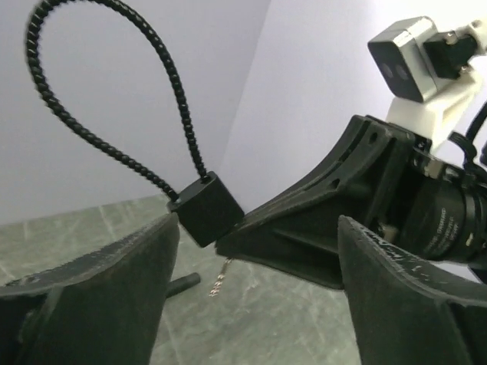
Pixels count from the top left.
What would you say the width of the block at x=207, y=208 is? 3.2 centimeters
